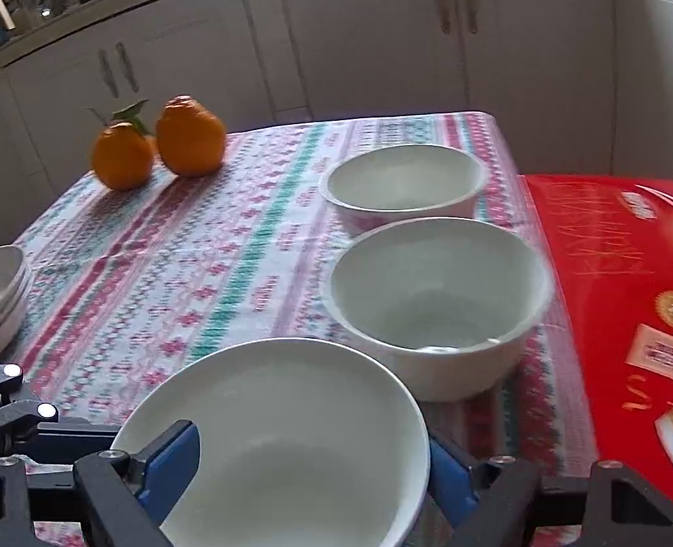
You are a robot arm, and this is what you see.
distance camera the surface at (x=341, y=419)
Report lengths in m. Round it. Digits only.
0.16
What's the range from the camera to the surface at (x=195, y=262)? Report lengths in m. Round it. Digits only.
0.38
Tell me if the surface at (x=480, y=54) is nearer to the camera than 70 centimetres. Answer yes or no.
no
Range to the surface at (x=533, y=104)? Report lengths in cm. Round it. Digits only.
105
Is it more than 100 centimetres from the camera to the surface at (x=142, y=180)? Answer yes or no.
no
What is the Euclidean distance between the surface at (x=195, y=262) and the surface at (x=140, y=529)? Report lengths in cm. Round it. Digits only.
33
